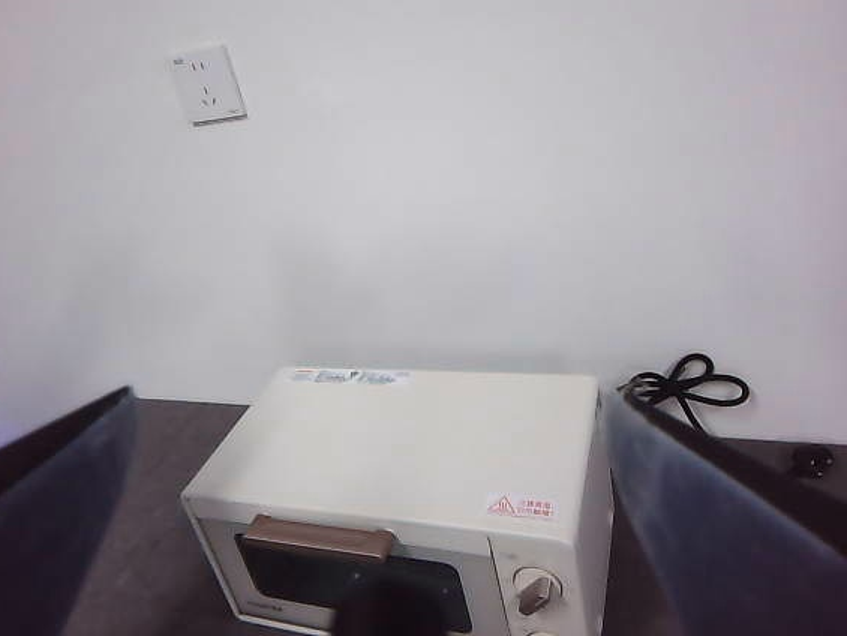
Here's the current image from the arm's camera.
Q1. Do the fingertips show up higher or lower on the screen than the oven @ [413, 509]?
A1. higher

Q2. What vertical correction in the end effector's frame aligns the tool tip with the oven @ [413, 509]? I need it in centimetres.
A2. 30.6 down

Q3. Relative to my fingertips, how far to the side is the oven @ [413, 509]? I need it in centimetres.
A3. 2.8 to the right

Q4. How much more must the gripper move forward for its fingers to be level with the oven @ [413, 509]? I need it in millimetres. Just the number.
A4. 328

